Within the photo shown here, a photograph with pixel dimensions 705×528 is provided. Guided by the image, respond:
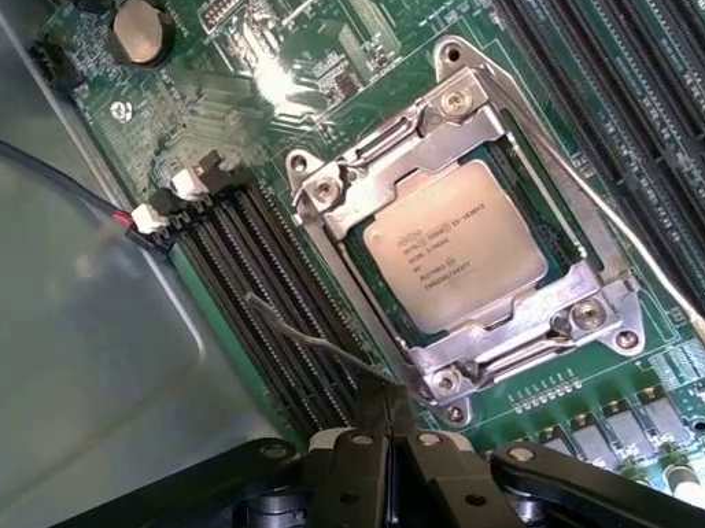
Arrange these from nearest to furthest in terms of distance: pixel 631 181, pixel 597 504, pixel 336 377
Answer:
pixel 597 504, pixel 631 181, pixel 336 377

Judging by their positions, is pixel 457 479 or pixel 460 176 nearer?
pixel 457 479

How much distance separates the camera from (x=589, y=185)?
0.481 ft

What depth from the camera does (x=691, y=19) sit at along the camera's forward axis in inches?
5.15

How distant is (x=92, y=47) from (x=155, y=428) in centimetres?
13.3

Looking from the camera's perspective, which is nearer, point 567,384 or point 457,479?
point 457,479

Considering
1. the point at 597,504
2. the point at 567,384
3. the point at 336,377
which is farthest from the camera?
the point at 336,377

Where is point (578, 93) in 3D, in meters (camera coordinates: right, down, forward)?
(0.059, -0.045, 0.143)

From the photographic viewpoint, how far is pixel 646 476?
0.529 feet

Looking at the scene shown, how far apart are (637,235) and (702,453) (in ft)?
0.22

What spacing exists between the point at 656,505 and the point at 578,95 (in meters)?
0.10

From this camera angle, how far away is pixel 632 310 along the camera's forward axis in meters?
0.15

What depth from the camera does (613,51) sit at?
13.8 cm

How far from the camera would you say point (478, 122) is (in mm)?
147

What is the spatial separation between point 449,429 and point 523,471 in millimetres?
80

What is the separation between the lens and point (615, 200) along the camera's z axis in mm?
145

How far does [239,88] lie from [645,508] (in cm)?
15.4

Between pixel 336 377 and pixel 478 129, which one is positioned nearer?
pixel 478 129

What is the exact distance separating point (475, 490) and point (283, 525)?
0.04 metres

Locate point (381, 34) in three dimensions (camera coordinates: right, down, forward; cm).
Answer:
(0.8, -6.7, 15.7)

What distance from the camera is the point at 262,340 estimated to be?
0.19 m

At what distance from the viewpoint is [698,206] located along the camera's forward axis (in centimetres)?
13.9

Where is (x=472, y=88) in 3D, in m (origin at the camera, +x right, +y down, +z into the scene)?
(0.033, -0.048, 0.147)
